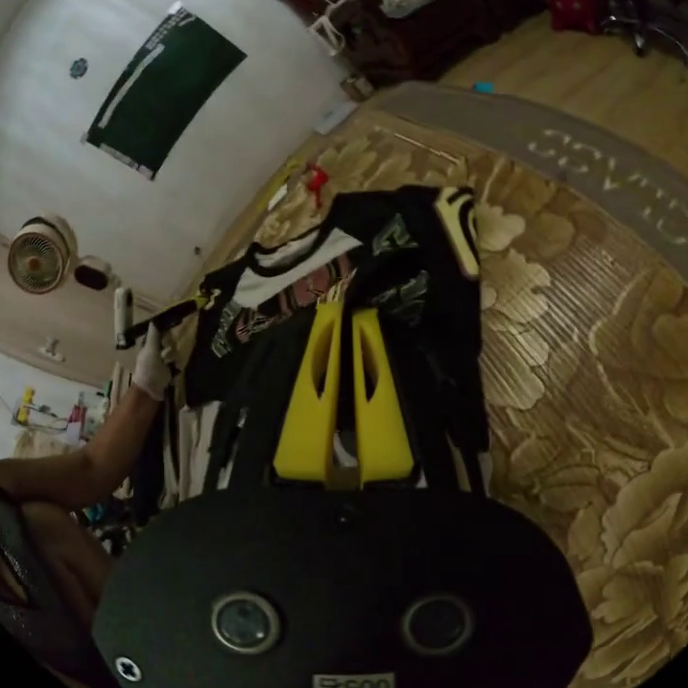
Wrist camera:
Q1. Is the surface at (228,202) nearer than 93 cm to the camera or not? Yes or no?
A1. No.

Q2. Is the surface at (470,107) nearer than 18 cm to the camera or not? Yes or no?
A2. No.

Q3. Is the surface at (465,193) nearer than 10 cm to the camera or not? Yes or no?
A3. No.

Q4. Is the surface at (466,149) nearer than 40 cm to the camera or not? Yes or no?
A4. Yes.

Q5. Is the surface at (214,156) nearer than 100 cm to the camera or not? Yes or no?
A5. No.

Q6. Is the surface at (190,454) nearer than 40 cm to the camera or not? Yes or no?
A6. No.

